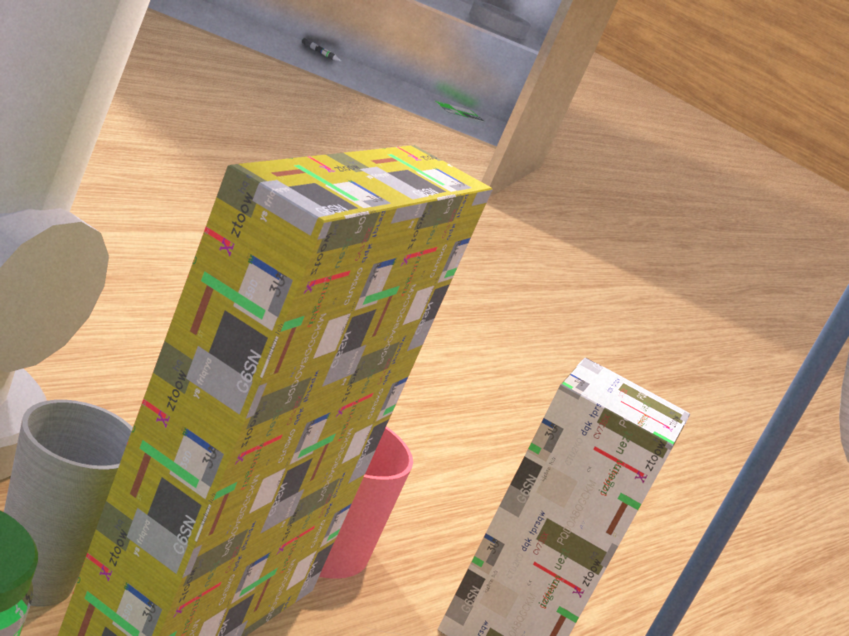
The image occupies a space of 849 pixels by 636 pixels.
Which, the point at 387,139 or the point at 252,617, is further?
the point at 387,139

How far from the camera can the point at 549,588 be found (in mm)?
811

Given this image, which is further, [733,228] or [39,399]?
[733,228]

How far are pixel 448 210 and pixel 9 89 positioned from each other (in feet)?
0.84

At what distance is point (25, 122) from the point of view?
28.14 inches

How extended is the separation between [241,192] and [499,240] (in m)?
1.14

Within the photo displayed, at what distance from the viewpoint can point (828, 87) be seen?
132.30 inches

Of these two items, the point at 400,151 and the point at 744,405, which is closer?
the point at 400,151

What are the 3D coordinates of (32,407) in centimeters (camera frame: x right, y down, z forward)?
(-21.7, 5.0, 70.0)

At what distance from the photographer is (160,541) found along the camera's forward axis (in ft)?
2.08

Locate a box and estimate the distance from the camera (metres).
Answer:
(565,508), 0.794 metres

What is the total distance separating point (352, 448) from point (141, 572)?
157mm

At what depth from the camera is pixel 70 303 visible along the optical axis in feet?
2.57

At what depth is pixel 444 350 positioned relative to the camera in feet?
4.21

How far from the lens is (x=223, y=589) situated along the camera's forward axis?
0.69m

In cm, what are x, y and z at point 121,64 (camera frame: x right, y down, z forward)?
(-17.7, -14.9, 73.9)

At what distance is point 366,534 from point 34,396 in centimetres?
24.0

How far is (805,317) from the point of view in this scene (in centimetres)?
197.9
